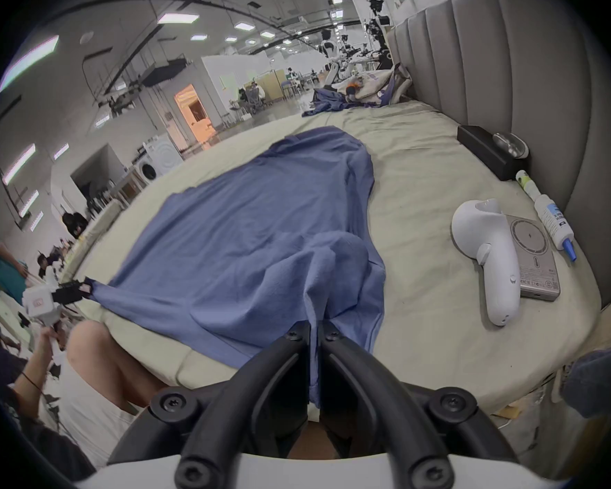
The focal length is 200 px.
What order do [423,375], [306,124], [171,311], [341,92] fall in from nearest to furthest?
[423,375]
[171,311]
[306,124]
[341,92]

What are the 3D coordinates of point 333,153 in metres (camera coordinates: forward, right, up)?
(0.362, 0.055, 0.180)

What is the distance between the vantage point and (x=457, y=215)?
16.5cm

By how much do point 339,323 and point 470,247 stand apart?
0.481 feet

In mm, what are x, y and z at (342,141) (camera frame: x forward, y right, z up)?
(379, 77, 221)

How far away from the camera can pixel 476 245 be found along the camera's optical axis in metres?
0.14

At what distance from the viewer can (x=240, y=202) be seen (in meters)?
0.35

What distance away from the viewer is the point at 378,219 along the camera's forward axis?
223 mm

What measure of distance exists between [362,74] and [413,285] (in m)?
0.95

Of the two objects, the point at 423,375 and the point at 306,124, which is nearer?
the point at 423,375

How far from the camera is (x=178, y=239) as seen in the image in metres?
0.35

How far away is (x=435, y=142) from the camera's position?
299 mm

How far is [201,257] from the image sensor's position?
0.28 meters

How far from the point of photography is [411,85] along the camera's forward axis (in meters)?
0.52

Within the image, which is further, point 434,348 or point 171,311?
point 171,311

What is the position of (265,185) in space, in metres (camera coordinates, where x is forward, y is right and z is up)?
(0.366, -0.077, 0.114)

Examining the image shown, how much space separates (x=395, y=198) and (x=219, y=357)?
279mm

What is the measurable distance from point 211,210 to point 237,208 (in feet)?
0.26

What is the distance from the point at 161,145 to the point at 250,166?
3.26m

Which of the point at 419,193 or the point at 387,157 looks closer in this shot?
the point at 419,193

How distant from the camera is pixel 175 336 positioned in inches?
7.76

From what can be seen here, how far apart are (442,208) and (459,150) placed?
0.611 feet

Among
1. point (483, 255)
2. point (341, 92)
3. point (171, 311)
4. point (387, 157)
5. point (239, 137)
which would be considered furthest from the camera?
point (239, 137)
